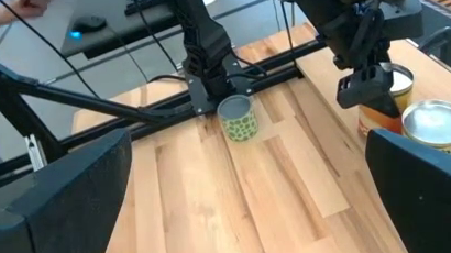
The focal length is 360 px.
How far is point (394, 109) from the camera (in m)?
0.443
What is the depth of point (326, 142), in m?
0.597
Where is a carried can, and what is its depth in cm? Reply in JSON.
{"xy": [373, 120], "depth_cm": 48.9}
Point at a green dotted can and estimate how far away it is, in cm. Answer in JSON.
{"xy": [237, 116], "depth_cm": 63.3}
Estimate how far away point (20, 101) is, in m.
0.629
